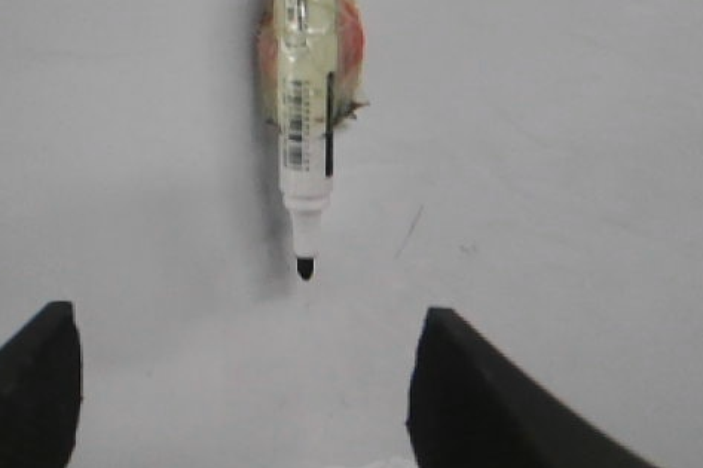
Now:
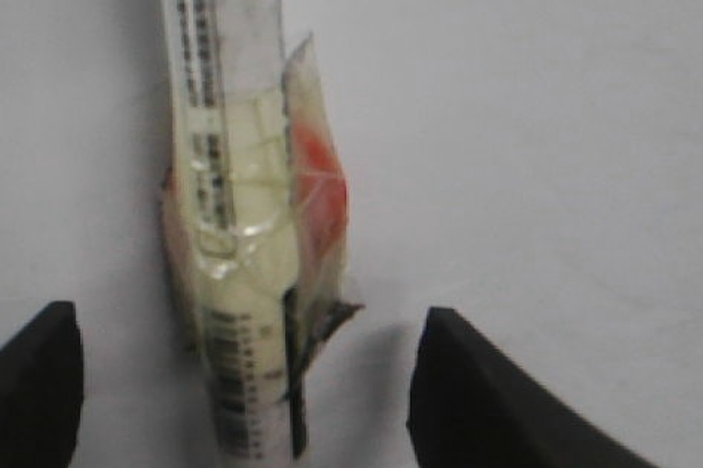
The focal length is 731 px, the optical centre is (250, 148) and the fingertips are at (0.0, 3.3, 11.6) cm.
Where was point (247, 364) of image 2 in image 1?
[306, 111]
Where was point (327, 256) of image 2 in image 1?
[350, 71]
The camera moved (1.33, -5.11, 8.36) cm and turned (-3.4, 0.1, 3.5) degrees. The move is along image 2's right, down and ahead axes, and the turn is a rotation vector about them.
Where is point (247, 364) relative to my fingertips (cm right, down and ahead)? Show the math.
Match in image 1: (306, 111)
Lens distortion: small
Corrected for the turn = (306, 111) rotated by (3.4, -0.1, -3.5) degrees = (301, 64)
Disparity in y = 64 - 364 = -300 px
Pixels from centre = 64 - 148 = -84 px
Depth = (focal length * move down - pixels from centre * move ahead) / disparity = (731 * (-5.11) - (-84) * 8.36) / (-300) = (-3735.41 - (-702.24)) / (-300) = -3033.17 / (-300) = 10.1 cm
Right of the camera = (x - centre x) * depth / focal length = (247 - 250) * 10.1 / 731 = 0.0 cm
Down from the camera = (y - centre y) * depth / focal length = (364 - 148) * 10.1 / 731 = 3.0 cm
Offset = (right, down, depth) - fingertips = (0.0, 3.0, 10.1) - (0.0, 3.3, 11.6) = (0.0, -0.3, -1.5) cm
Is that point where the fingertips would close? yes
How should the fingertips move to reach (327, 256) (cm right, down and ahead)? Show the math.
Match in image 1: (350, 71)
Lens distortion: small
Corrected for the turn = (350, 71) rotated by (3.4, -0.1, -3.5) degrees = (343, 21)
Disparity in y = 21 - 256 = -235 px
Pixels from centre = 21 - 148 = -127 px
Depth = (focal length * move down - pixels from centre * move ahead) / disparity = (731 * (-5.11) - (-127) * 8.36) / (-235) = (-3735.41 - (-1061.72)) / (-235) = -2673.69 / (-235) = 11.4 cm
Right of the camera = (x - centre x) * depth / focal length = (327 - 250) * 11.4 / 731 = 1.2 cm
Down from the camera = (y - centre y) * depth / focal length = (256 - 148) * 11.4 / 731 = 1.7 cm
Offset = (right, down, depth) - fingertips = (1.2, 1.7, 11.4) - (0.0, 3.3, 11.6) = (1.2, -1.6, -0.2) cm
Is that point where the fingertips would close? maybe
